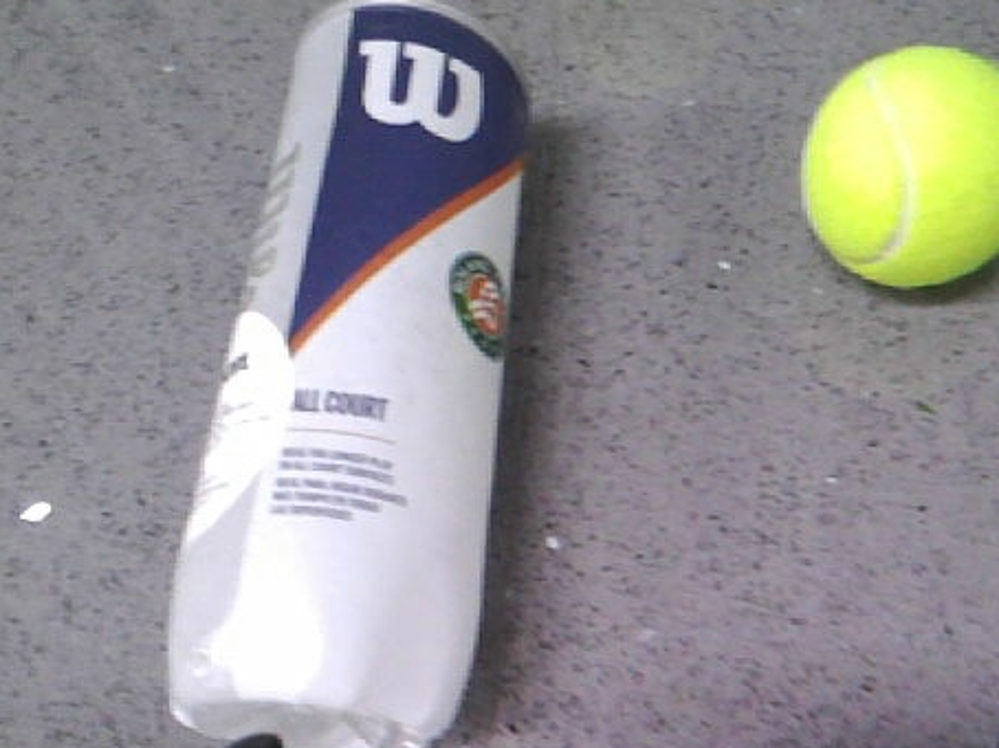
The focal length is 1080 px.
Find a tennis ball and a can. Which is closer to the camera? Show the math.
Tennis ball: at (925, 152), depth ~ 29.1 cm
Can: at (328, 570), depth ~ 24.7 cm
Depths: 24.7 < 29.1
Closer: can
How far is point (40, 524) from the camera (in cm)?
34.0
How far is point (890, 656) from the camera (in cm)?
29.1
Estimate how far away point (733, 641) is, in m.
0.298
